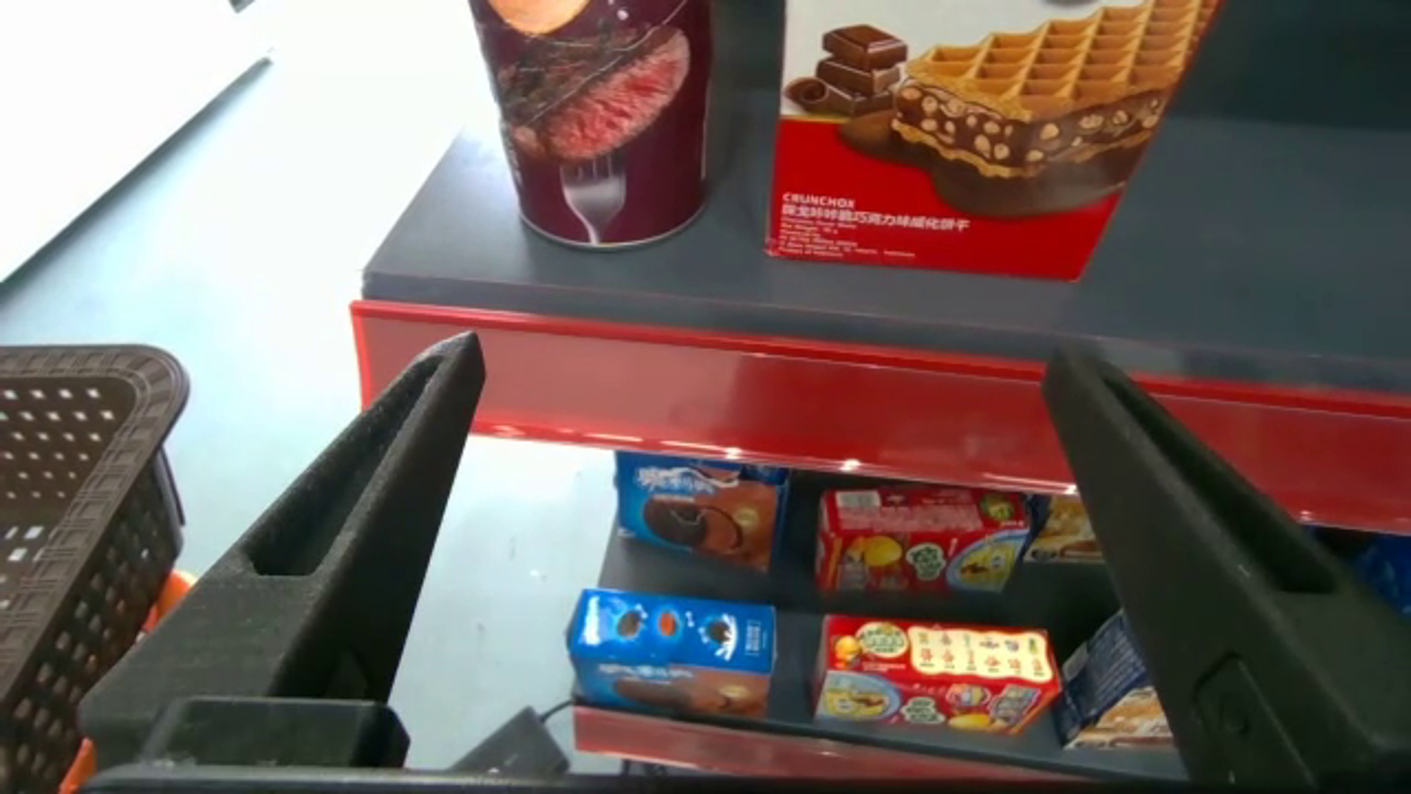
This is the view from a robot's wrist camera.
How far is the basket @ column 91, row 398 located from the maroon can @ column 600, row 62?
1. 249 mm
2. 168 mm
1. 249 mm
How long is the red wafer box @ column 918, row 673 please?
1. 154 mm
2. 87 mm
1. 154 mm
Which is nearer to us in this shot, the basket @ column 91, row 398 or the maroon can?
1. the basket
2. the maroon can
2. the maroon can
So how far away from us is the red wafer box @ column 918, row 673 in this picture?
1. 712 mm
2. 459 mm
2. 459 mm
